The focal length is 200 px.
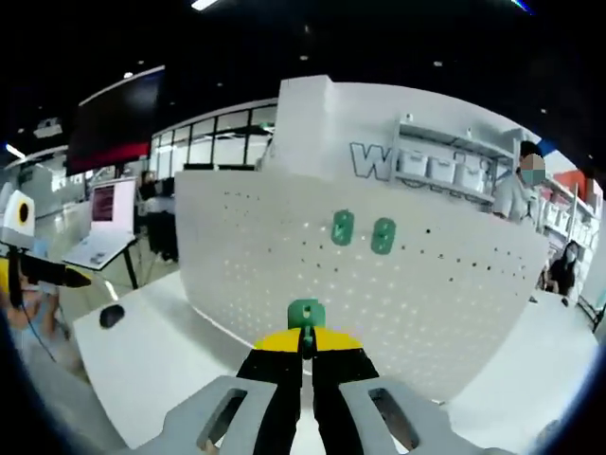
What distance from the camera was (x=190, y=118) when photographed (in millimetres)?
4022

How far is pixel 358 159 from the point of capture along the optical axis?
2515 millimetres

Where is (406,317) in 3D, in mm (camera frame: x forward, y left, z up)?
(238, -139, -114)

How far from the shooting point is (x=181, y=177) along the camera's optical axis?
37.2 cm

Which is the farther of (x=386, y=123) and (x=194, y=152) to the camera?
(x=194, y=152)

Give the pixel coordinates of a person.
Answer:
[519, 194]

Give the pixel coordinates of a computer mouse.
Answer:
[111, 315]

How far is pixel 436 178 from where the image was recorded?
1662 mm

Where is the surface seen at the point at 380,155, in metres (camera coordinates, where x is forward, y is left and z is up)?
(2.381, -0.971, 1.041)

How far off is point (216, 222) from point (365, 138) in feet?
8.51

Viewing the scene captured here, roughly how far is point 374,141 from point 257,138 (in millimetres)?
2321

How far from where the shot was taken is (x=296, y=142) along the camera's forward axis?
2549 millimetres

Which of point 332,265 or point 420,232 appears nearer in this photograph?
point 420,232

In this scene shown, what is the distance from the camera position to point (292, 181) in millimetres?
263

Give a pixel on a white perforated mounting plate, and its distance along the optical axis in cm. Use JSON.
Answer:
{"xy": [379, 284], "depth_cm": 24.5}

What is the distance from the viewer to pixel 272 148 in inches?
102.14

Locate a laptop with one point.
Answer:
[102,223]

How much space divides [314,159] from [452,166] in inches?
66.89

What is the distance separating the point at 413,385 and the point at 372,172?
257.6 centimetres

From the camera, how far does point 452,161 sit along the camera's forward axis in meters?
1.56

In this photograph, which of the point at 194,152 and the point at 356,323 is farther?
the point at 194,152
